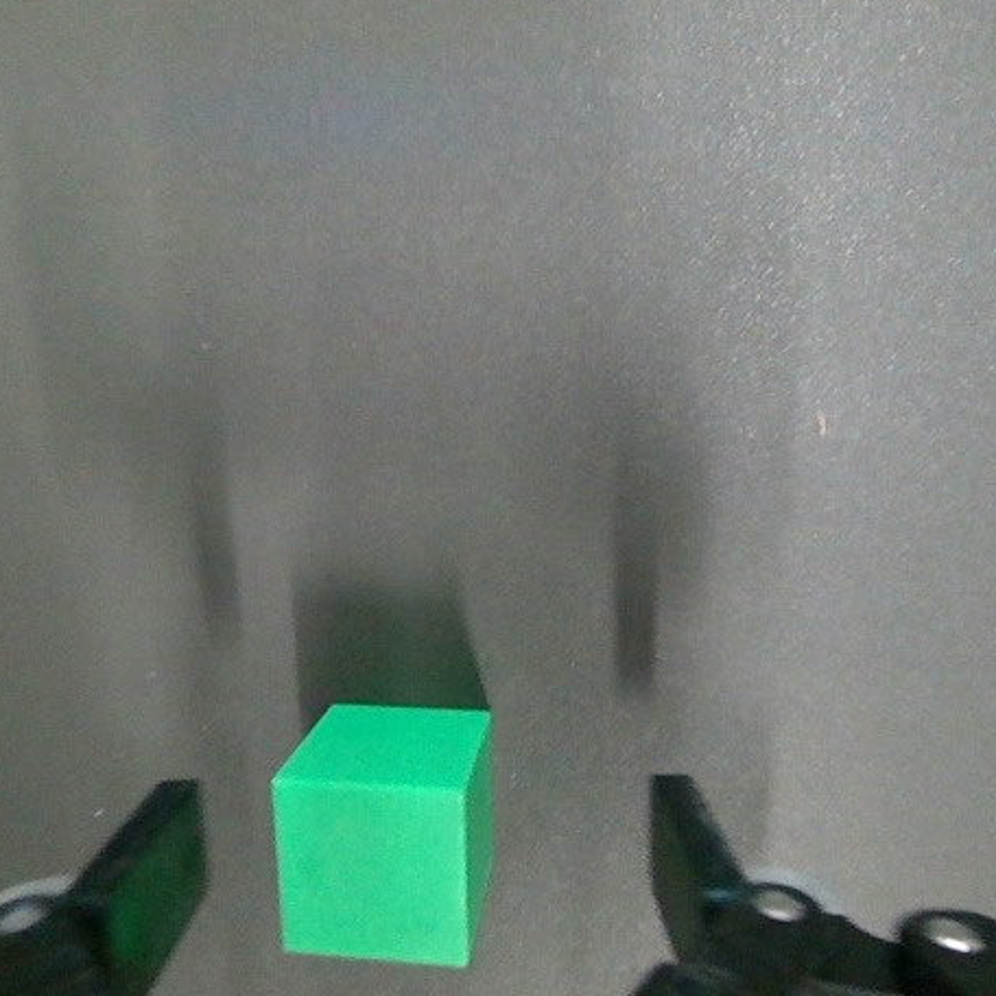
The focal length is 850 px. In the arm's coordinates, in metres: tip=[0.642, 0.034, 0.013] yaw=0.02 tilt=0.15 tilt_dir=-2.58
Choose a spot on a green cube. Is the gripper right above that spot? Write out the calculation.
Green cube: at (381, 800)
Going straight down, the gripper lands at: (429, 840)
Gap right in the image ≈ -0.006 m
Gap up in the image ≈ 0.017 m
Image right, in the arm's axes = (cos(yaw), sin(yaw)) = (cos(0.02), sin(0.02)) = (1.000, 0.020)
Image up, in the arm's axes = (-sin(yaw), cos(yaw)) = (-0.020, 1.000)
Move = gap right * image right + gap up * image up = -0.006 * (1.000, 0.020) + 0.017 * (-0.020, 1.000) = (-0.006, 0.017) m
New position = tip + move = (0.642, 0.034) + (-0.006, 0.017) = (0.636, 0.051) m
Distance to move = sqrt((-0.006)^2 + 0.017^2) = 0.018 m
Lined up (within 0.02 m)? 0.018 < 0.02, so yes
